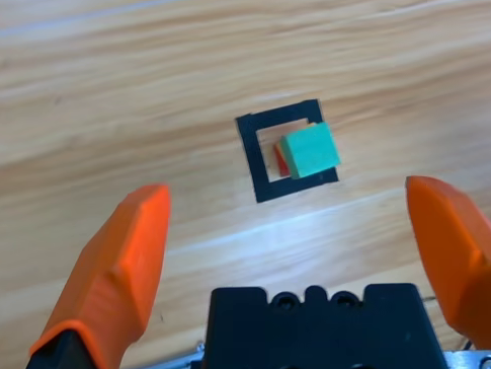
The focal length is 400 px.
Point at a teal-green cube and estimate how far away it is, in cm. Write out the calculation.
Location: (309, 149)
Edge pixels: (302, 129), (317, 173)
Size in the image = √((317 - 302)² + (173 - 129)²) = 46 px
True size ≈ 4.5 cm
Distance = focal length × true size / size in the image = 400 × 4.5 / 46 = 39.1 cm
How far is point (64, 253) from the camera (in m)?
0.43
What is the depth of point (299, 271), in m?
0.46
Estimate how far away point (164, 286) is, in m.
0.45
